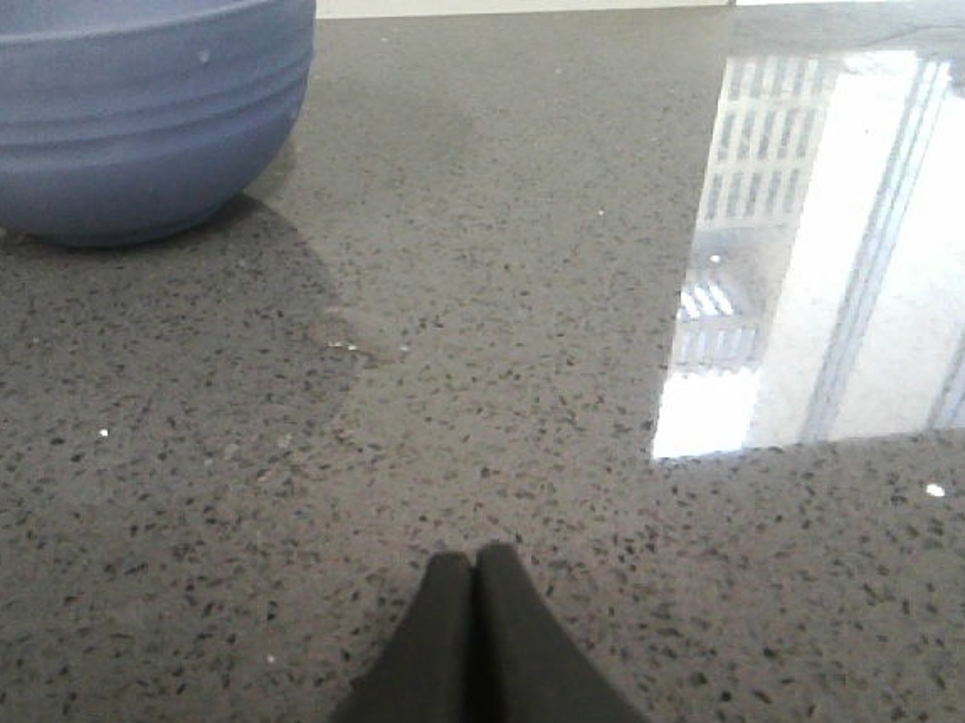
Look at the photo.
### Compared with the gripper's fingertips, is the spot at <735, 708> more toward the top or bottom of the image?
bottom

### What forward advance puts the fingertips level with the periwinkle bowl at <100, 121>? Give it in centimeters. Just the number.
13

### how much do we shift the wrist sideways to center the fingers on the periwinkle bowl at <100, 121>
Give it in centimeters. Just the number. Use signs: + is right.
-10

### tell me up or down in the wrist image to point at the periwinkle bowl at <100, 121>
up

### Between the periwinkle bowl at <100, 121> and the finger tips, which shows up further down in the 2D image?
the finger tips

